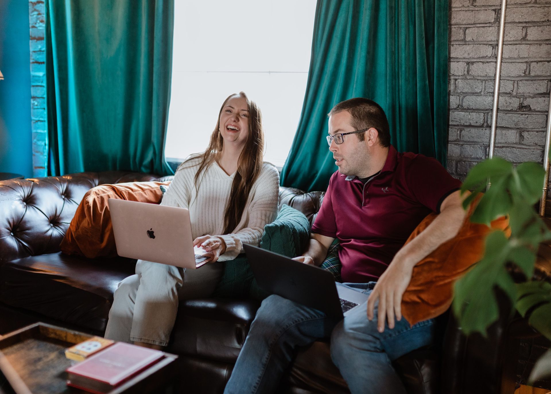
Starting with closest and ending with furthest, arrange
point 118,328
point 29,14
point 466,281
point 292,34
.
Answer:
point 466,281 → point 118,328 → point 292,34 → point 29,14

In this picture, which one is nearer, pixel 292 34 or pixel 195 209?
pixel 195 209

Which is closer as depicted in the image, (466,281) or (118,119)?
(466,281)

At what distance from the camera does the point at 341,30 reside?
221 cm

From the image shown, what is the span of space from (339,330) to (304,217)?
682 mm

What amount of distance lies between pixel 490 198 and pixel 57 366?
114 cm

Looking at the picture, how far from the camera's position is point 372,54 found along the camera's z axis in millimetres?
2174

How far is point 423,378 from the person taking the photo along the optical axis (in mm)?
1280

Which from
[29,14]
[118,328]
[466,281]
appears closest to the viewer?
[466,281]

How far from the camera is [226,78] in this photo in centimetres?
279

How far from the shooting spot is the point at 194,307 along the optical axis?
1.61m

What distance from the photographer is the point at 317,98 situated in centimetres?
233

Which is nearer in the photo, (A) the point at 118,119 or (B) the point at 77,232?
(B) the point at 77,232

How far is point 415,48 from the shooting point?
207 centimetres

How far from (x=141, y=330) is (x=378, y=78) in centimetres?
158

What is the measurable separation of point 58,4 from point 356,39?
1.98 meters

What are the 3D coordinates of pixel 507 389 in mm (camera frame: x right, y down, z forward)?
(734, 609, 1395)

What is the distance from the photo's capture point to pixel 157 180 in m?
2.59

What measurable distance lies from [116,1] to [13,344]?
222 centimetres

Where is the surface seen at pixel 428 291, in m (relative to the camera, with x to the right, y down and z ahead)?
(0.43, 0.27, 1.24)

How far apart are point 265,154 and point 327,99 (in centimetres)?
61

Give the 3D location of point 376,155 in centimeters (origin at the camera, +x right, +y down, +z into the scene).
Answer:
(39, -16, 170)

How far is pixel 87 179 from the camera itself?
98.6 inches
